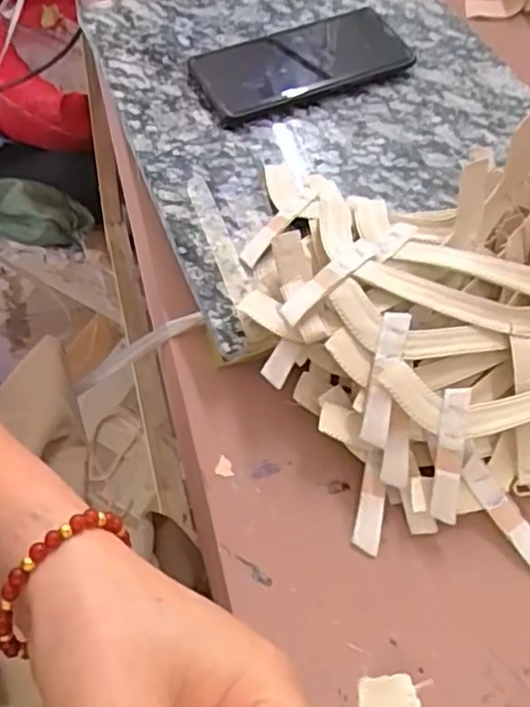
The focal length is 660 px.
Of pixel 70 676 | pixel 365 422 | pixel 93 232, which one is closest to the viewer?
pixel 70 676

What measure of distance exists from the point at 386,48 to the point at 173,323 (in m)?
0.275

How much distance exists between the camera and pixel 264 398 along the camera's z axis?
15.47 inches

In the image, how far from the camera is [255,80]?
48.2 centimetres

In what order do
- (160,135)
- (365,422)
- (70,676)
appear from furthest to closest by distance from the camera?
(160,135), (365,422), (70,676)

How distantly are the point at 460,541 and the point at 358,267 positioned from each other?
15.9 cm

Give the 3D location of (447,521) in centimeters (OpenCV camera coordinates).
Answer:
(9.5, 8.8, 36.1)

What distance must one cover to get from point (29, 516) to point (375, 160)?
1.113ft

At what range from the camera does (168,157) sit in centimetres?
45.2

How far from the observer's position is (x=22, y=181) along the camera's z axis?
1.251 m

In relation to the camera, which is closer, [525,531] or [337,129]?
[525,531]

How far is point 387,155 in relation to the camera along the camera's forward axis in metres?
0.464

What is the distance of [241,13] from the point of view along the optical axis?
0.529m

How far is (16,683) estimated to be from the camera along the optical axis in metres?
0.348

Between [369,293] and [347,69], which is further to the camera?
[347,69]

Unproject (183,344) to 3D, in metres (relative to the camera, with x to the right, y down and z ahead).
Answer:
(-0.053, -0.006, 0.424)

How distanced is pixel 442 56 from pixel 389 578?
1.287ft

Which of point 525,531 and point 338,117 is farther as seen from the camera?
point 338,117

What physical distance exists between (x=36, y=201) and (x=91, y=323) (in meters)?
0.278

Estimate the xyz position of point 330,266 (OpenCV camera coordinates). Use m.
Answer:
(0.036, -0.049, 0.372)

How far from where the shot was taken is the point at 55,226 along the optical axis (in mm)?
1276

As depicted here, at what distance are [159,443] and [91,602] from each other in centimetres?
82.9

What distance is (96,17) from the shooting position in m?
0.515
